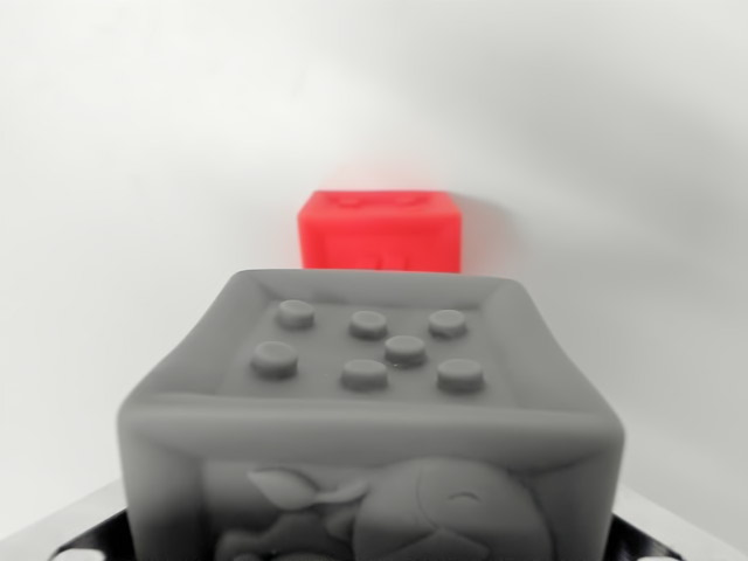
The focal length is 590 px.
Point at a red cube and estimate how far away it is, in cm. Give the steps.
Pixel: (393, 230)
Endpoints: (299, 231), (459, 231)
Size in pixels = 459 - 299 = 160 px
True size ≈ 5.3 cm
Distance = focal length × true size / size in pixels = 590 × 5.3 / 160 = 19.5 cm
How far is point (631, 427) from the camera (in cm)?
27.3
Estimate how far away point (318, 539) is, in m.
0.07
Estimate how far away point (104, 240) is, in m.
0.25
